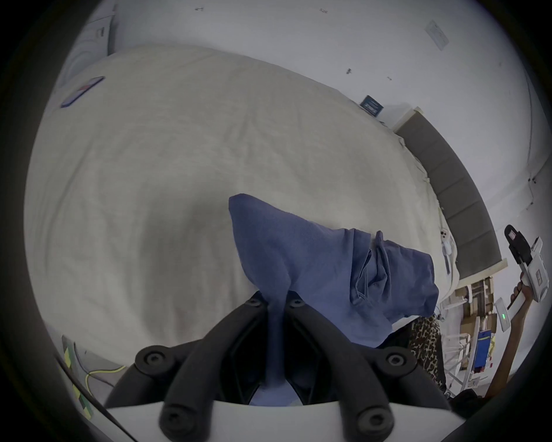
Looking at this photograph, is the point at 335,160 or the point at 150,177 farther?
the point at 335,160

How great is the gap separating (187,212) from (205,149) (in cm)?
10.3

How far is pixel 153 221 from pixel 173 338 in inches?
4.90

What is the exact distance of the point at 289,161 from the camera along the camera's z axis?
10.77 inches

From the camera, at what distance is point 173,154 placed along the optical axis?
190 millimetres

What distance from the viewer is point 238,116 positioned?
27.2cm

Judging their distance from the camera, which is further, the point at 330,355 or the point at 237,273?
the point at 237,273

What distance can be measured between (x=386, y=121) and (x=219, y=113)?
136.4 cm

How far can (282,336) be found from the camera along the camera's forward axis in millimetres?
83

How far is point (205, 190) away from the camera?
7.52 inches

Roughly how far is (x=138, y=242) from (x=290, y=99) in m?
0.499

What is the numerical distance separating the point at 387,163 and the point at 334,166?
0.353m

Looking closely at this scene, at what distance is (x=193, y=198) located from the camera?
0.181 meters

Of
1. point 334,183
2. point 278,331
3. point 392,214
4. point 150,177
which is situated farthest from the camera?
point 392,214

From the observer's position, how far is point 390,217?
0.355 metres

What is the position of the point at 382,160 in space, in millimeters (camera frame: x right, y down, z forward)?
(381, -216, 489)

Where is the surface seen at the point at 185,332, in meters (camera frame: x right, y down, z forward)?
(-0.088, 0.109, 0.122)

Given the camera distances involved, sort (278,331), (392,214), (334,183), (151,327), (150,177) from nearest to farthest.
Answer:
(278,331)
(151,327)
(150,177)
(334,183)
(392,214)

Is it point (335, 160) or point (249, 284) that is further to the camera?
point (335, 160)

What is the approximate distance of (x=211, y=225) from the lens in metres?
0.178

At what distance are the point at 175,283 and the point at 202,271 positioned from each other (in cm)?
3.2

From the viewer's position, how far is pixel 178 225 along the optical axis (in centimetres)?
16.2

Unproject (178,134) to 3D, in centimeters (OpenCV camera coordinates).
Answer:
(-15.1, -13.2, 20.4)
